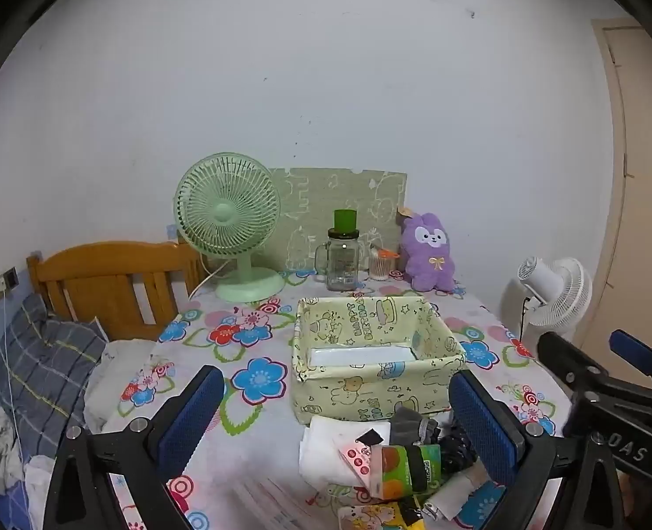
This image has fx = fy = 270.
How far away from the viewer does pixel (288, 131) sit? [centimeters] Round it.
Estimated at 63 cm.
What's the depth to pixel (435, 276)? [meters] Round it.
Maybe 0.62 m.
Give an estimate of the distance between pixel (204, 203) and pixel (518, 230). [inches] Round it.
Around 37 in.
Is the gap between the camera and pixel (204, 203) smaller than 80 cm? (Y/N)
Y
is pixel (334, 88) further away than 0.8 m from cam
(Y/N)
N
